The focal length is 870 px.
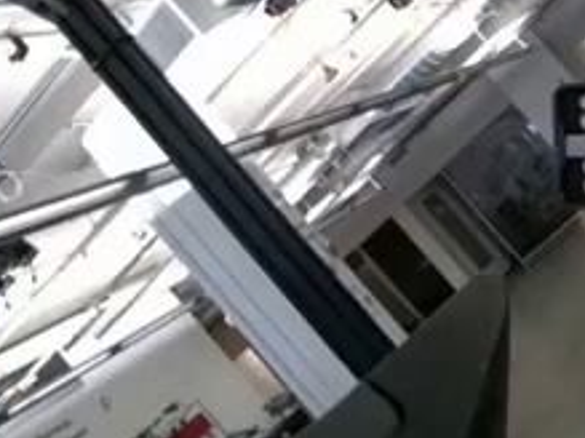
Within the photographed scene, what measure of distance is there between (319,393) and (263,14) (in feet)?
6.05

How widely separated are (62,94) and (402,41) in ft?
6.19

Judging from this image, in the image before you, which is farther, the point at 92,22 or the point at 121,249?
the point at 121,249

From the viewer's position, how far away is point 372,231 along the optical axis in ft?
17.15

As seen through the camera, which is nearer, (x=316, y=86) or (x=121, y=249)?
(x=316, y=86)

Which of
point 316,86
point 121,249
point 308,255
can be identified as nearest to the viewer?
point 308,255

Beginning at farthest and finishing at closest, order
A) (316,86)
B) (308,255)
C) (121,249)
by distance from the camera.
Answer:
(121,249), (316,86), (308,255)

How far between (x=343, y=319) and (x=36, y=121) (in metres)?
3.90

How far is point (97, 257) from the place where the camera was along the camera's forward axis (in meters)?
5.65

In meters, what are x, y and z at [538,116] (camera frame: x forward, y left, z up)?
(5.029, -1.472, 0.615)

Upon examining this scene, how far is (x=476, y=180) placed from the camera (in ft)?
16.71

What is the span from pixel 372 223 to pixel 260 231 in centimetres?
451.0

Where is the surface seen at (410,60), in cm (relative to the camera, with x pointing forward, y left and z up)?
(510.2, -70.3, 94.6)

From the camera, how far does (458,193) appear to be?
5116 mm

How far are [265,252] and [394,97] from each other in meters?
4.49

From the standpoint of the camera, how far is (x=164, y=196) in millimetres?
4470

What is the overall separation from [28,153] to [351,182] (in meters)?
1.78

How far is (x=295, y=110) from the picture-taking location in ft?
16.68

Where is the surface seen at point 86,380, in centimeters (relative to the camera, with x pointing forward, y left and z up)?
(565.6, 118.5, -95.9)

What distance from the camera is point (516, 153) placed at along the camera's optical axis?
504.4 centimetres

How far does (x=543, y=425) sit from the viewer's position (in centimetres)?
394.1

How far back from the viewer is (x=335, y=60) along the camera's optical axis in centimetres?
498.1
